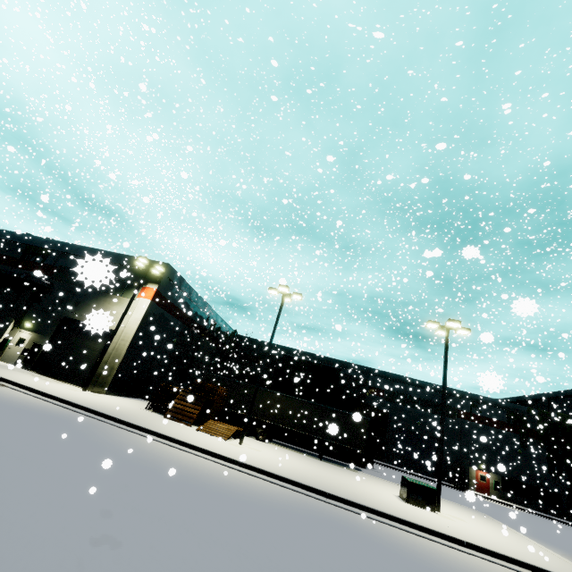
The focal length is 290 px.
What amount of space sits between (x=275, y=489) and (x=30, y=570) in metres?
8.55

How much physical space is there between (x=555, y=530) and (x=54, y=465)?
34.8 m

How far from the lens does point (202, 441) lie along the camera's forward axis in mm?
14164

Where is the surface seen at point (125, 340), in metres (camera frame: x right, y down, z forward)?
(-12.30, 4.21, 21.92)

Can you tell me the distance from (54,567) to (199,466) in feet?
24.7

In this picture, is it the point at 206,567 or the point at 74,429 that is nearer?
the point at 206,567

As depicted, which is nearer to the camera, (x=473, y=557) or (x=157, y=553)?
(x=157, y=553)

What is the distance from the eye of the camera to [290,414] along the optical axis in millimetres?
24656

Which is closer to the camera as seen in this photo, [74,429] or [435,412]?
[74,429]

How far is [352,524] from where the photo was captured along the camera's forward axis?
932 centimetres

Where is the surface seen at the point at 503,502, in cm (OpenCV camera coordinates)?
(2323, 2314, 3053)

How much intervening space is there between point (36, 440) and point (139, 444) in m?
3.70

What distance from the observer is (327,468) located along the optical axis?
57.2ft

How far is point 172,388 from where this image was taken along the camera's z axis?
20875mm

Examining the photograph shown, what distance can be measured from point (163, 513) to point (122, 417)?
951 centimetres

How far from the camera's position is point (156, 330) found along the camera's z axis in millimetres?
25094

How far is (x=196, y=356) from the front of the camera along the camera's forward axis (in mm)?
32656

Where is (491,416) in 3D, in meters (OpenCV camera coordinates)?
(25.86, 16.40, 36.06)

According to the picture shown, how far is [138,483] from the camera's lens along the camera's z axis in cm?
739

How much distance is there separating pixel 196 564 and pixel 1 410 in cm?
1014

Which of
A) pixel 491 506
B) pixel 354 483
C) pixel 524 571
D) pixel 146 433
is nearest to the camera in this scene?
pixel 524 571

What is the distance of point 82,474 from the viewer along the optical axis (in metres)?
6.98

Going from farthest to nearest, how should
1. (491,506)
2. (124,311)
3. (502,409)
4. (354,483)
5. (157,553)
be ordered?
(502,409) → (491,506) → (124,311) → (354,483) → (157,553)
